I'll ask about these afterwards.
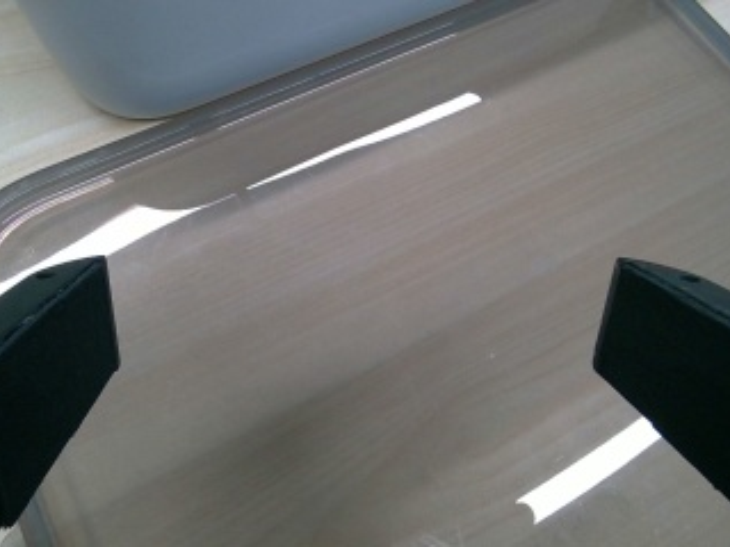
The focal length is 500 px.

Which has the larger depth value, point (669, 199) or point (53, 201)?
Point (669, 199).
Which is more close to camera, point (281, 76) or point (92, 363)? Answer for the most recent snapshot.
Point (92, 363).
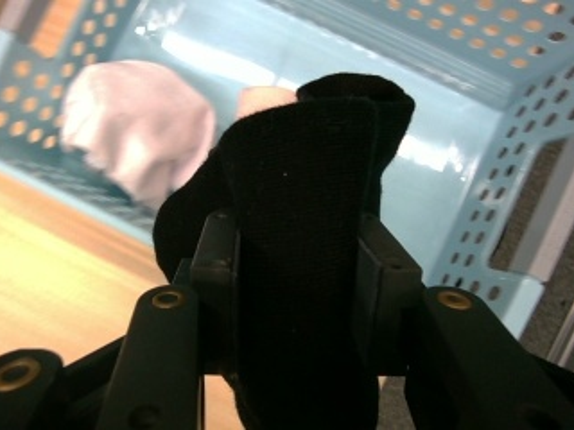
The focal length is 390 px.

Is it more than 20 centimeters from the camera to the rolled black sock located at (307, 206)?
No.
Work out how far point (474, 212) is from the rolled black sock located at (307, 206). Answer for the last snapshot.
Around 21.5 centimeters.
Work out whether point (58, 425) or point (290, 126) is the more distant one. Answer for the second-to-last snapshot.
Point (290, 126).
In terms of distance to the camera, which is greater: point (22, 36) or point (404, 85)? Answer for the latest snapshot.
Point (404, 85).
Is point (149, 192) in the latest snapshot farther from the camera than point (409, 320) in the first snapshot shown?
Yes.
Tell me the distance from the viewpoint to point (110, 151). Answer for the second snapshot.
Around 19.1 centimeters.
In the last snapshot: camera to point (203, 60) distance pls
Around 27.2 centimeters.
